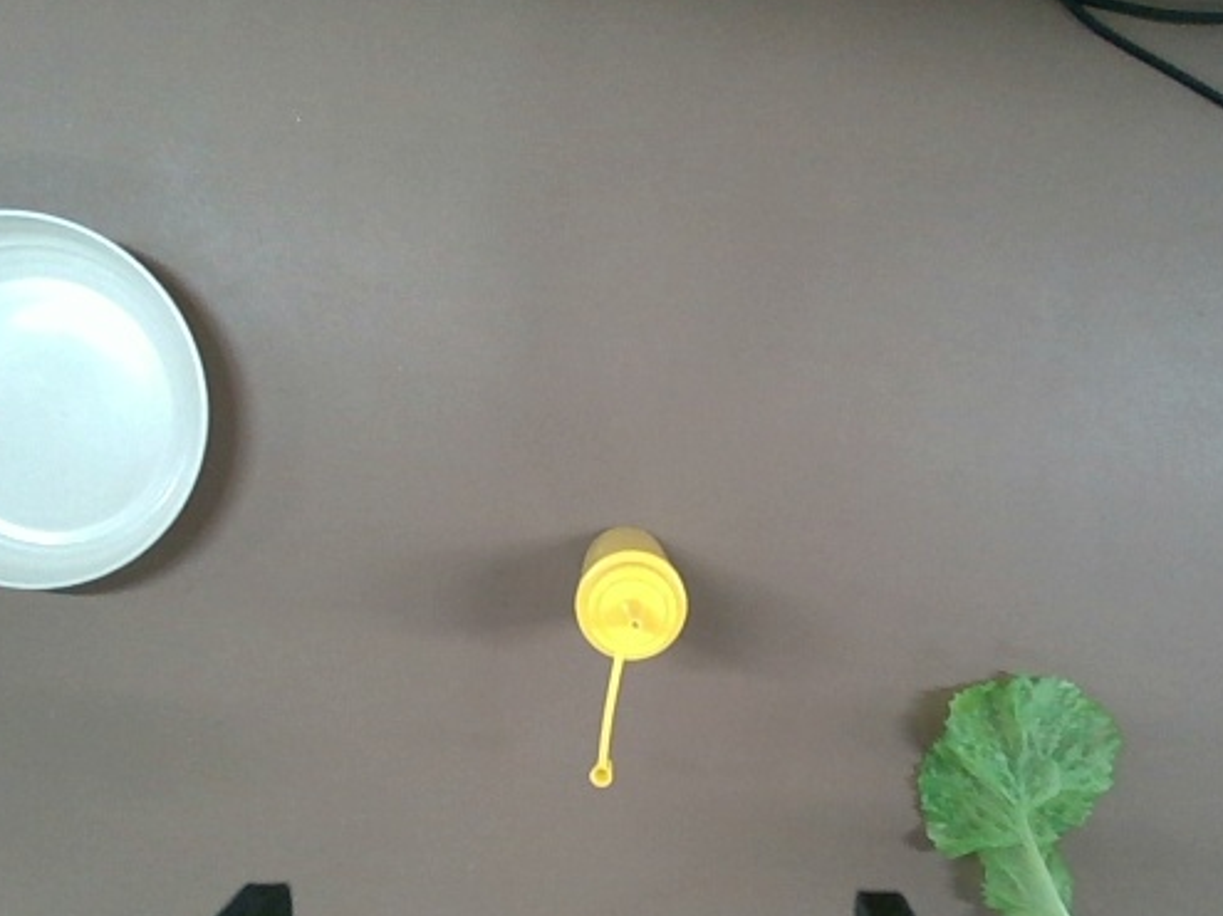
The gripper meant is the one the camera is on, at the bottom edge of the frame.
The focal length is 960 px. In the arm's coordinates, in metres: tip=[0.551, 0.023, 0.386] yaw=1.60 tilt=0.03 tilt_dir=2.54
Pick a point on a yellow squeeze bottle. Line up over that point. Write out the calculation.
Yellow squeeze bottle: at (630, 602)
Where the gripper would land: (605, 652)
Offset right in the image ≈ 0.011 m
Offset up in the image ≈ 0.022 m
Image right, in the arm's axes = (cos(yaw), sin(yaw)) = (cos(1.60), sin(1.60)) = (-0.029, 1.000)
Image up, in the arm's axes = (-sin(yaw), cos(yaw)) = (-1.000, -0.029)
Move = offset right × image right + offset up × image up = 0.011 × (-0.029, 1.000) + 0.022 × (-1.000, -0.029) = (-0.022, 0.010) m
Goal = tip + move = (0.551, 0.023) + (-0.022, 0.010) = (0.529, 0.033) m
Distance to move = √((-0.022)² + 0.010²) = 0.024 m
Lined up already (within 0.02 m)? 0.024 ≥ 0.02, so no
